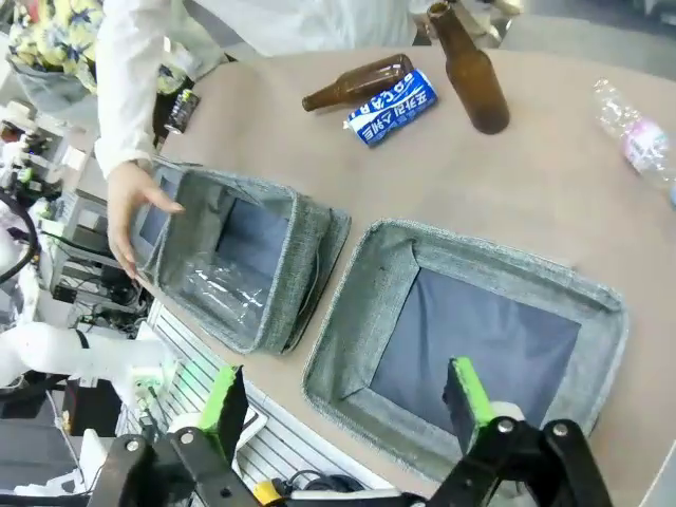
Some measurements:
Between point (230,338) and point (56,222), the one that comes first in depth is point (230,338).
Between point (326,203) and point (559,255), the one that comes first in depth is point (559,255).
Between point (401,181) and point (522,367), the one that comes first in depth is point (522,367).
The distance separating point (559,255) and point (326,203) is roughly 33.2 cm.
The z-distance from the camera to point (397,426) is 40.7 cm.
